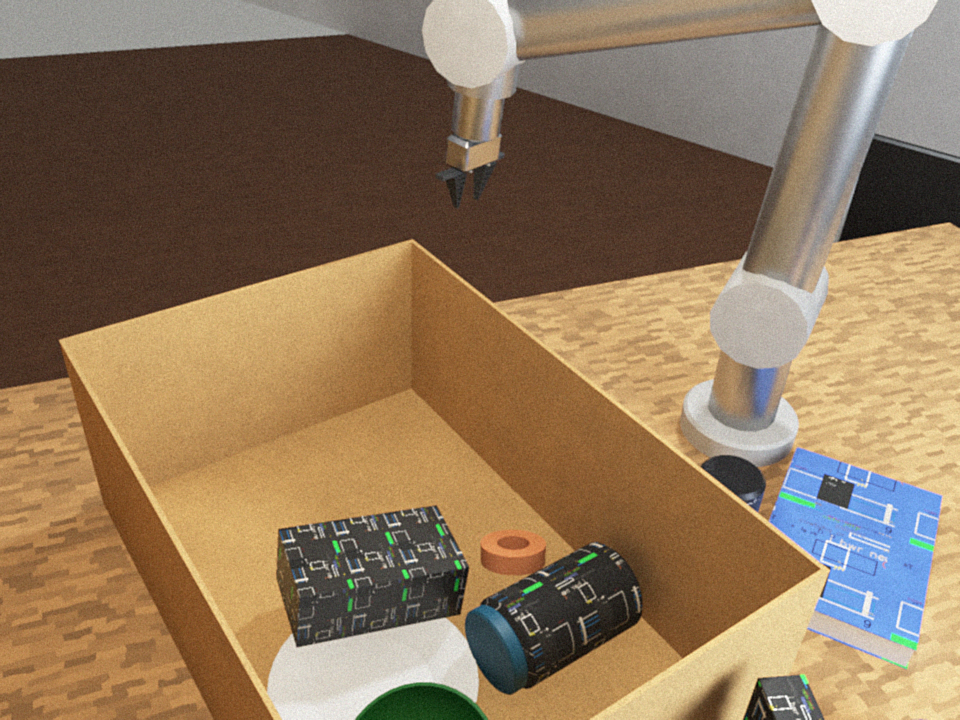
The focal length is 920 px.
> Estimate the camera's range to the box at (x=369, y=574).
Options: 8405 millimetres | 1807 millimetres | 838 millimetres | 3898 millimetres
838 millimetres
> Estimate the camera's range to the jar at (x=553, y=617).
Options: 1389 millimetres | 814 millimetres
814 millimetres
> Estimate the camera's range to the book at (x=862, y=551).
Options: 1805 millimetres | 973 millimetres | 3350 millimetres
973 millimetres
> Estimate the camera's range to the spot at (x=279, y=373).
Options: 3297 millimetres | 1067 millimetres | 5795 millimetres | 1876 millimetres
1067 millimetres
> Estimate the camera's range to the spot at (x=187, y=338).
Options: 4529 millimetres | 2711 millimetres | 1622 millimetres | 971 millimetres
971 millimetres
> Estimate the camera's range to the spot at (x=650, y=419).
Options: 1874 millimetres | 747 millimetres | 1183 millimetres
1183 millimetres
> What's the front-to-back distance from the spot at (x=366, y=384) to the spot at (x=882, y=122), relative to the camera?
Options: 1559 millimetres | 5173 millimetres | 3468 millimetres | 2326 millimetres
2326 millimetres
